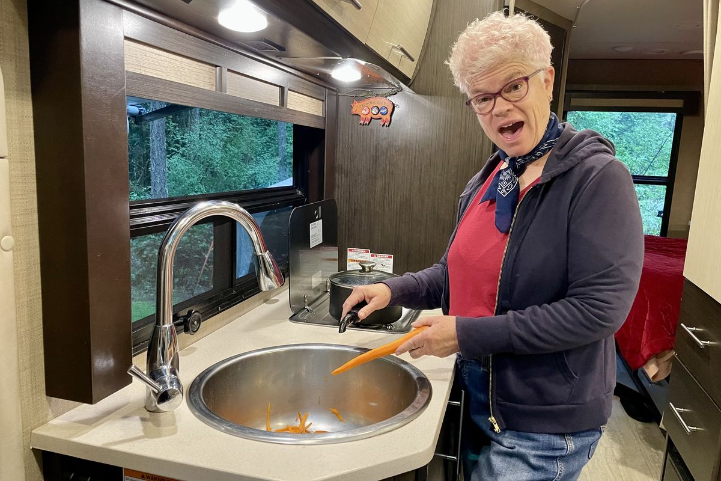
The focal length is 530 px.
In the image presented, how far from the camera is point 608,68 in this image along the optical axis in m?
5.36

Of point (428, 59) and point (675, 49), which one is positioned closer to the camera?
point (428, 59)

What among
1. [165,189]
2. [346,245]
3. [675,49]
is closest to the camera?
[165,189]

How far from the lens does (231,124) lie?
5.84ft

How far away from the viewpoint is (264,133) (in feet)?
6.56

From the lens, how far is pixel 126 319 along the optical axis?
104 centimetres

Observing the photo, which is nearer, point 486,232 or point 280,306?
point 486,232

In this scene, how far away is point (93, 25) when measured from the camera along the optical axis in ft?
2.91

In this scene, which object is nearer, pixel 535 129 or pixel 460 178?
pixel 535 129

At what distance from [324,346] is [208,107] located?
2.31 feet

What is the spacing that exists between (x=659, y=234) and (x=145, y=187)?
18.1ft

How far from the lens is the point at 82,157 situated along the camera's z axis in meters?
0.89

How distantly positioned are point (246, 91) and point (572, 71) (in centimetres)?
475

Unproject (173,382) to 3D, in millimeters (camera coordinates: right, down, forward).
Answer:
(-362, 274, 1028)

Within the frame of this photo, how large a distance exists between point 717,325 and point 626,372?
2272mm

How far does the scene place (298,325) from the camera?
1.68 meters

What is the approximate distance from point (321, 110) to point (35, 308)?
139cm

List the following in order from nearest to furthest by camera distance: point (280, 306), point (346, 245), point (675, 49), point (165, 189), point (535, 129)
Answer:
point (535, 129) → point (165, 189) → point (280, 306) → point (346, 245) → point (675, 49)

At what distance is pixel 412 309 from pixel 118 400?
102 centimetres

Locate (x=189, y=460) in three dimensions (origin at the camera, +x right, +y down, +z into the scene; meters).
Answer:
(-0.29, 0.38, 0.91)

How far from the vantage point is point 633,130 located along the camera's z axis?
5504mm

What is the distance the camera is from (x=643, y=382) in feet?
10.4

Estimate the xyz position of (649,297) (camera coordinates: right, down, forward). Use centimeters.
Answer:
(165, 33, 303)
